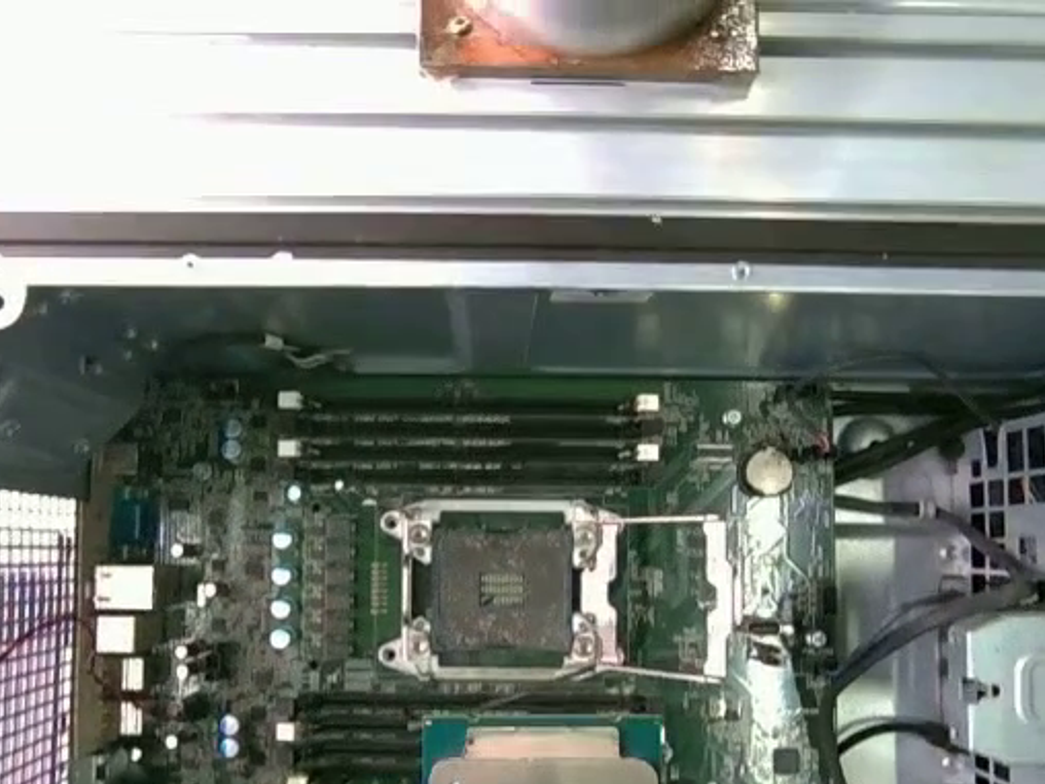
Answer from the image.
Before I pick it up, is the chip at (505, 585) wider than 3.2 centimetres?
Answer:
Yes
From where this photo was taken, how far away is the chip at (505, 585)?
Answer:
The chip at (505, 585) sits about 34.6 centimetres away.
